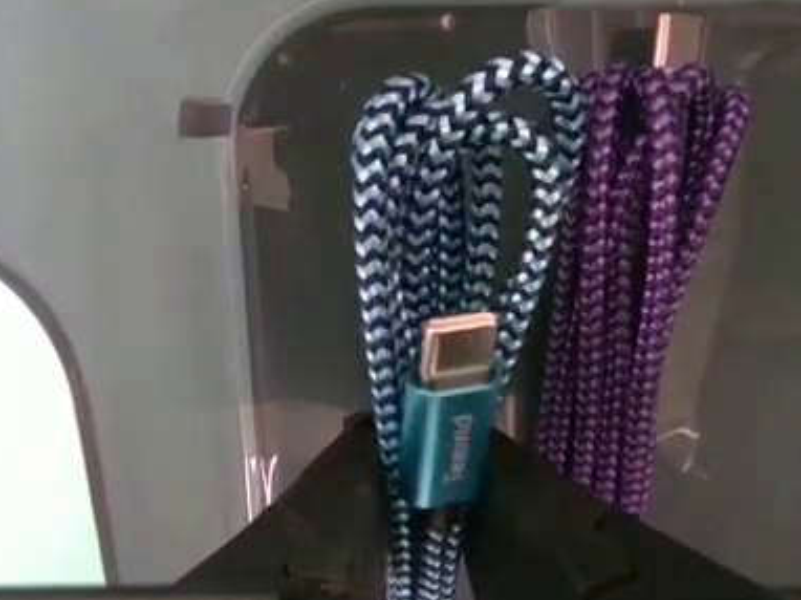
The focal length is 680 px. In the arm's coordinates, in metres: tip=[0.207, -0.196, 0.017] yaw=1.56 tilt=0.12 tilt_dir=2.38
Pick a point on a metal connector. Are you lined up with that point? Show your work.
Metal connector: pixel (453, 353)
Spot straight below the gripper: (423, 445)
Error right in the picture ~ 0.000 m
Error up in the picture ~ 0.022 m
Picture right, in the arm's axes = (cos(yaw), sin(yaw)) = (cos(1.56), sin(1.56)) = (0.011, 1.000)
Picture up, in the arm's axes = (-sin(yaw), cos(yaw)) = (-1.000, 0.011)
Move = error right * picture right + error up * picture up = 0.000 * (0.011, 1.000) + 0.022 * (-1.000, 0.011) = (-0.022, 0.000) m
Goal = tip + move = (0.207, -0.196) + (-0.022, 0.000) = (0.185, -0.196) m
Length of the move = sqrt((-0.022)**2 + 0.000**2) = 0.022 m
Lined up (within 0.02 m)? 0.022 >= 0.02, so no
